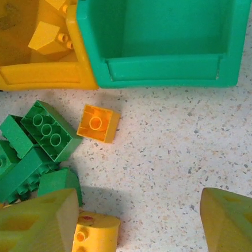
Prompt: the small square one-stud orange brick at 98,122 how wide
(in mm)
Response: Around 36 millimeters.

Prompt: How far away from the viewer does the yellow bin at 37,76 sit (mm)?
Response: Around 224 millimeters.

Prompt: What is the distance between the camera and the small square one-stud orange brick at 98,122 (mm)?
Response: Around 218 millimeters.

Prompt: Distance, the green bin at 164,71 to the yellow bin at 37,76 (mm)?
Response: Around 128 millimeters.

